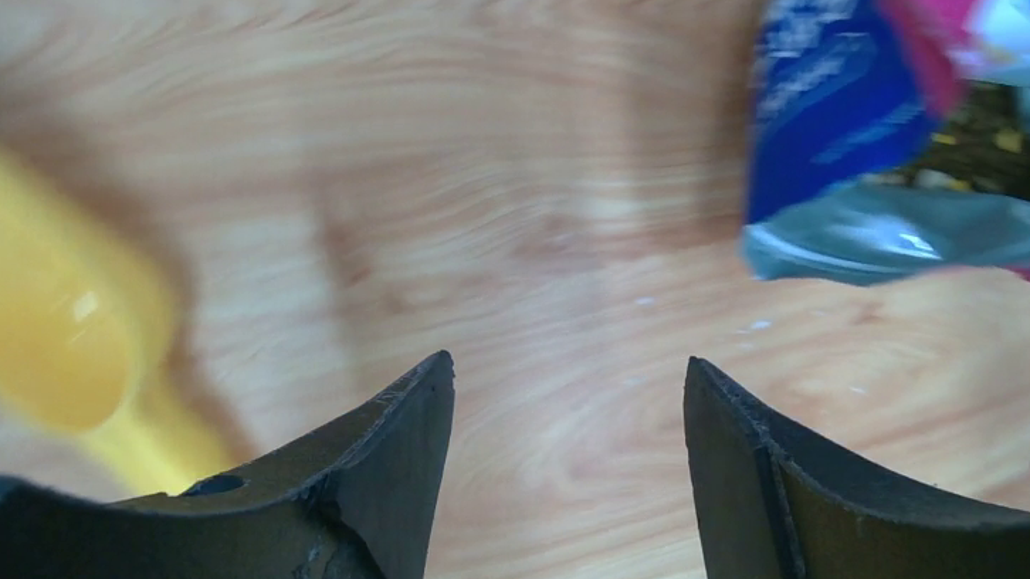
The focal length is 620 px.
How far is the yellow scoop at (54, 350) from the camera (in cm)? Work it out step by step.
Real size ≈ 6.8 cm
Edges: (11, 408), (132, 250)
Size in the image = √((132 − 11)² + (408 − 250)²) = 199 px
Depth = focal length × real size / size in the image = 620 × 6.8 / 199 = 21.2 cm
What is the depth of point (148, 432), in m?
0.230
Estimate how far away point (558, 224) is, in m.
0.283
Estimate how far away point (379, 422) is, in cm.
10.1
